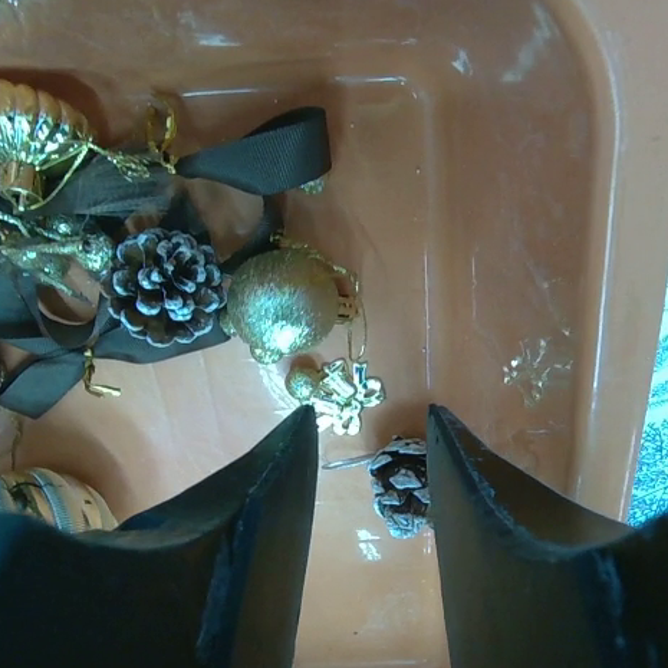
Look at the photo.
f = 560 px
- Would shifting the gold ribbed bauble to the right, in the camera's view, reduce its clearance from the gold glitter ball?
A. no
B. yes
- B.
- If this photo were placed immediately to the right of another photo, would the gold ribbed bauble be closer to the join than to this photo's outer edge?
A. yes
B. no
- A.
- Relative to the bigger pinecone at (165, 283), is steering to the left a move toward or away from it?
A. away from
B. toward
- B.
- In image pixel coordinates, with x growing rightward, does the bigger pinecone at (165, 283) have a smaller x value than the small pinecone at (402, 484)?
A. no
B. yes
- B.
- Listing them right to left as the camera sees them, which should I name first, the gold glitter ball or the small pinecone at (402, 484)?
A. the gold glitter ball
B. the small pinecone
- B.
